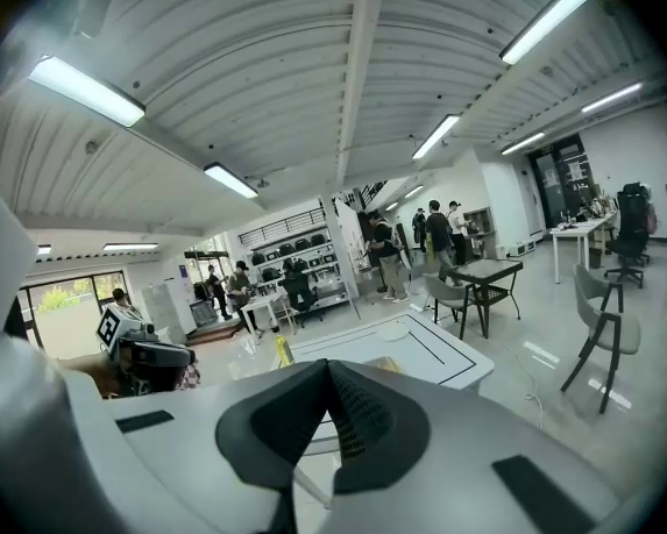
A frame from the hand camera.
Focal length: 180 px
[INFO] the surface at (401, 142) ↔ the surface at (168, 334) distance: 4.8 metres
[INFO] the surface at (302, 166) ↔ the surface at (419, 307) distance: 3.4 metres
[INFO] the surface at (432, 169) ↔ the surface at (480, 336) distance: 4.6 metres
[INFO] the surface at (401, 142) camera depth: 3.0 metres
